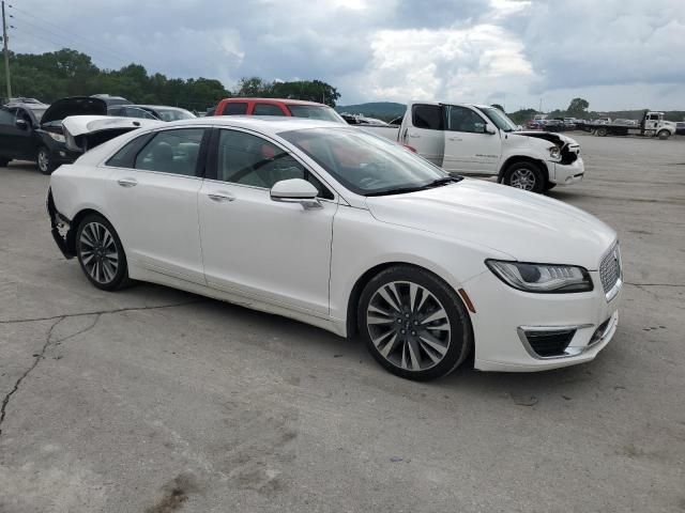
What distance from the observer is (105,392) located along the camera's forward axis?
3553 mm

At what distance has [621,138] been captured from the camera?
48.2 m

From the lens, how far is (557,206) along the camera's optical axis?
13.9 ft

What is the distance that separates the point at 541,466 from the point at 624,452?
47 cm

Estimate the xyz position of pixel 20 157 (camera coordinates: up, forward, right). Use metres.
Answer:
(2.37, 14.43, -7.69)

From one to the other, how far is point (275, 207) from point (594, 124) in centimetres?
5658

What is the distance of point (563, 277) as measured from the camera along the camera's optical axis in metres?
3.41

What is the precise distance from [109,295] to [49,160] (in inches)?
390

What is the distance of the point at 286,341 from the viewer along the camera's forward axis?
4348 mm

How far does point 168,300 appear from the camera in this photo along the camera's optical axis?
17.1 feet

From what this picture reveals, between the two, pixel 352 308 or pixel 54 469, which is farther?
pixel 352 308

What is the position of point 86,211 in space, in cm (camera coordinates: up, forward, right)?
(40, 532, -226)

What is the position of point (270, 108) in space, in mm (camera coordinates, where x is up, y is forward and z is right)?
(2712, 11047, -1322)

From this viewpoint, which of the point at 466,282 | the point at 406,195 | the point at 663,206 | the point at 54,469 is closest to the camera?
the point at 54,469

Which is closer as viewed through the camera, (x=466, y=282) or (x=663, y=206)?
(x=466, y=282)

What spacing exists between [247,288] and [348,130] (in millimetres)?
1538

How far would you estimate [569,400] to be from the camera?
3.54 metres

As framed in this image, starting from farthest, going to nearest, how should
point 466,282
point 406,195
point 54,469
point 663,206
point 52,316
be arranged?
point 663,206, point 52,316, point 406,195, point 466,282, point 54,469

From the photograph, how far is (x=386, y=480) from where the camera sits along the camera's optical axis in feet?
9.10

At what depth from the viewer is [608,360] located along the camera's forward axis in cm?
405

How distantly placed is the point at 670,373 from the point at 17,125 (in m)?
14.4

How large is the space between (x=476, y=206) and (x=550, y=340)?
0.97 metres

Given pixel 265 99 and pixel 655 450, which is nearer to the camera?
pixel 655 450
